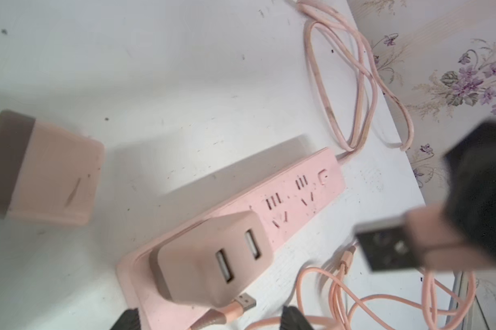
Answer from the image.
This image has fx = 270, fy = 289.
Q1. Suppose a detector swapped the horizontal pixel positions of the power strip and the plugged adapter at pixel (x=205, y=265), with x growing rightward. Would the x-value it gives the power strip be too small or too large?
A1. too small

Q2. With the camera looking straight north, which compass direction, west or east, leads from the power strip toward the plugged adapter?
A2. west

